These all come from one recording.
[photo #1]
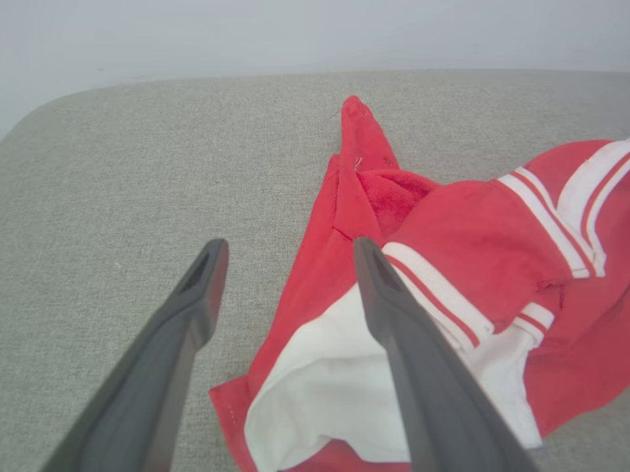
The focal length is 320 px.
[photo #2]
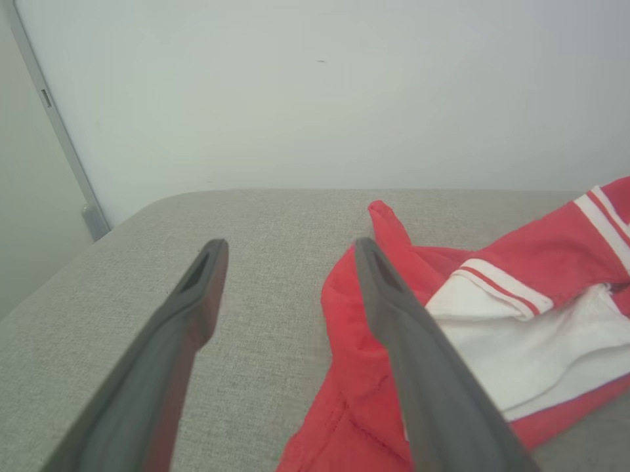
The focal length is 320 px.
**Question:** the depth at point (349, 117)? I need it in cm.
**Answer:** Approximately 59.3cm.

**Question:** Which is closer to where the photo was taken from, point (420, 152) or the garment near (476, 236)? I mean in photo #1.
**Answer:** The garment near (476, 236) is nearer the lens.

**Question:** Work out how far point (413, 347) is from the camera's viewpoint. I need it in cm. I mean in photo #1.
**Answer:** Maybe 7.0cm.

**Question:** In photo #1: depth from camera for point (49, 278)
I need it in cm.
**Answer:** Around 20.8cm.

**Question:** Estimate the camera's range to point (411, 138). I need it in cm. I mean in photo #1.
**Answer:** Its depth is about 28.5cm.

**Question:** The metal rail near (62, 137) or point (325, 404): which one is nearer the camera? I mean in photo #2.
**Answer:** Point (325, 404).

